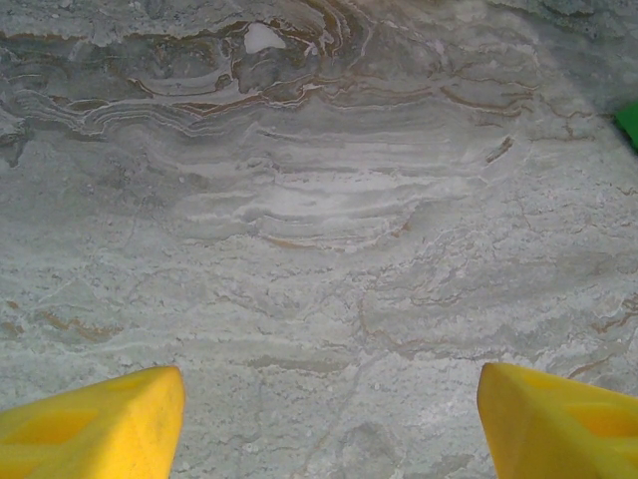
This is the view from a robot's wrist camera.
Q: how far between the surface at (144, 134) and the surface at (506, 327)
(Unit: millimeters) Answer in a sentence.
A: The segment joining the surface at (144, 134) and the surface at (506, 327) has a length of 211 millimetres.
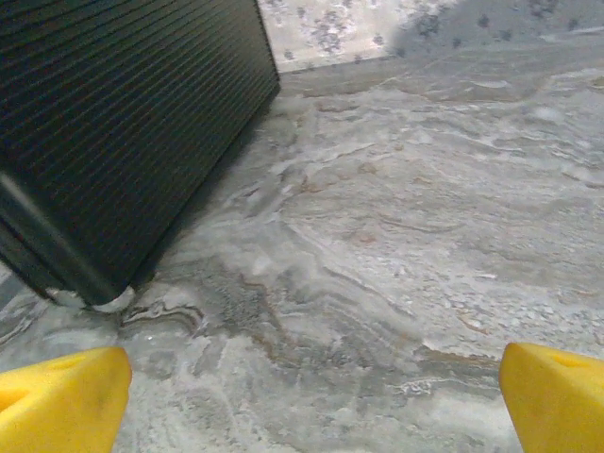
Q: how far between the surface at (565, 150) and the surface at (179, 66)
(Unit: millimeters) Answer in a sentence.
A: The segment joining the surface at (565, 150) and the surface at (179, 66) has a length of 261 millimetres.
